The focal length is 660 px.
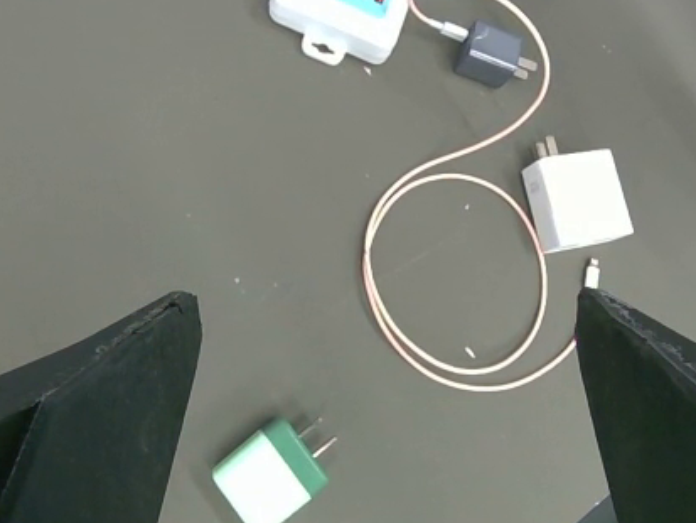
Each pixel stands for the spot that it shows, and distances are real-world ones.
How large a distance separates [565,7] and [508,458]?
0.31 meters

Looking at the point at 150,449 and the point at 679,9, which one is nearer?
the point at 150,449

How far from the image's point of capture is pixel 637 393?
0.358 feet

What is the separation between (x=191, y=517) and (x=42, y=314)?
0.422 feet

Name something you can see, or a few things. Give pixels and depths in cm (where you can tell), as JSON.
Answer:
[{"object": "small dark adapter", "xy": [491, 54], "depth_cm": 40.3}, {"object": "white charger", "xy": [577, 198], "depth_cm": 39.7}, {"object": "pink cable", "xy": [371, 258]}, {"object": "small green plug", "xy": [268, 474], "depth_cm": 33.2}]

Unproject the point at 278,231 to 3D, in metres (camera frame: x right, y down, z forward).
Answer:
(-0.039, -0.017, 0.383)

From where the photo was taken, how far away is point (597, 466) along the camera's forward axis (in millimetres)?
400

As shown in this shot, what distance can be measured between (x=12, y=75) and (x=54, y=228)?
0.298ft

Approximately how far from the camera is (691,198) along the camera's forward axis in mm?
452

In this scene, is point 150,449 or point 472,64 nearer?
point 150,449

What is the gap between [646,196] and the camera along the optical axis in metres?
0.44

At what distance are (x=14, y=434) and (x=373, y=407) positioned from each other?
0.31m

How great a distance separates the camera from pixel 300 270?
38.1 cm

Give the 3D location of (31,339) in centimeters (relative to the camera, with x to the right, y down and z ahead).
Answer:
(-16.1, 3.9, 34.5)

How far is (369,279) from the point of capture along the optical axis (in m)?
0.38

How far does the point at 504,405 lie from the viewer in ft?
1.29

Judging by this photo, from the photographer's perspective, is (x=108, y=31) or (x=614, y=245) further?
(x=614, y=245)

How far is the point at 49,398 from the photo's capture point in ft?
0.29
